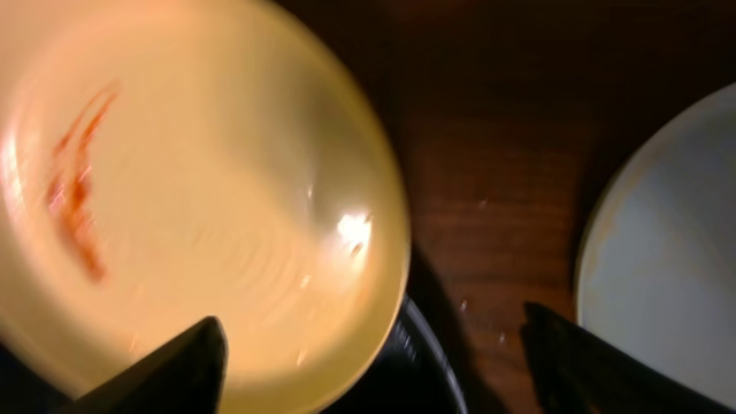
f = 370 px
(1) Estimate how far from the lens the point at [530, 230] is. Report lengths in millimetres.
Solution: 176 millimetres
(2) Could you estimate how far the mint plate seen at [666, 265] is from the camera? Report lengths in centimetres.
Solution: 16.9 centimetres
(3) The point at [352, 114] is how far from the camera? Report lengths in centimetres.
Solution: 16.7 centimetres
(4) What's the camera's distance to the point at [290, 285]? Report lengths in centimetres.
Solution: 16.6 centimetres
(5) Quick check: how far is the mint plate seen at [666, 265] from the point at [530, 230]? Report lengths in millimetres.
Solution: 62 millimetres
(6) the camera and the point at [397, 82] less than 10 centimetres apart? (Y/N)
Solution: N
